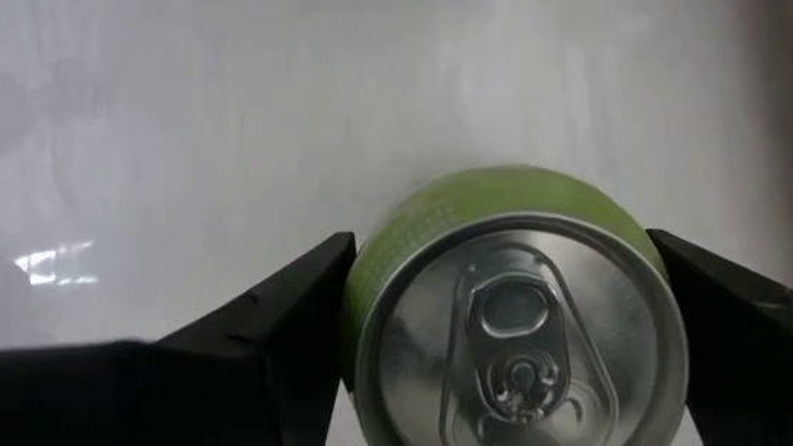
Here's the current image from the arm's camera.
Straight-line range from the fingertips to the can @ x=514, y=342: 29 millimetres.
